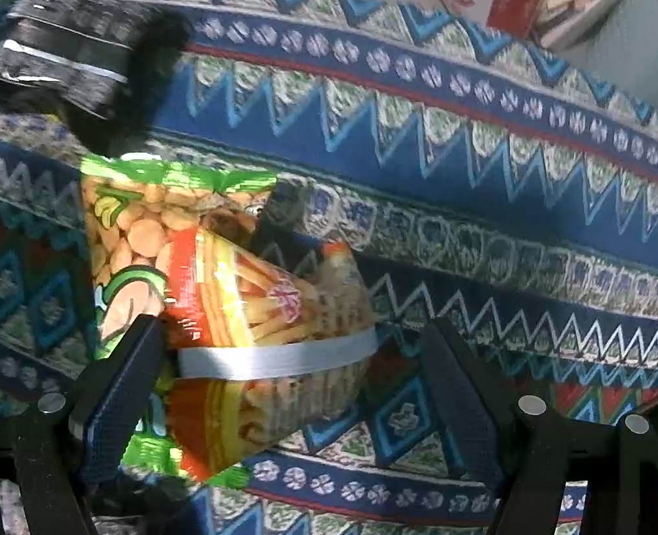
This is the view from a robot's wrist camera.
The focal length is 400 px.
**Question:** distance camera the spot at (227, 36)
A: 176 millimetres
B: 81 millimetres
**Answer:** A

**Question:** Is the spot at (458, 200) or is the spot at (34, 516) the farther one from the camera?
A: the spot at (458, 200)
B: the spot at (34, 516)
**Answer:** A

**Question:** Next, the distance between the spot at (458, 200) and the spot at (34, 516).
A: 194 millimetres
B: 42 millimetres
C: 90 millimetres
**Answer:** A

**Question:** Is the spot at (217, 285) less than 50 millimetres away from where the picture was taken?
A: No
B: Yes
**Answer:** A

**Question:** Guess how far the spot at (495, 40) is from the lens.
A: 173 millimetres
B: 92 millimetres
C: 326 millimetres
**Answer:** A

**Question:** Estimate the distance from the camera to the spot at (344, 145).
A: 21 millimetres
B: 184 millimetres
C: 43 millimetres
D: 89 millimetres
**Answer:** B

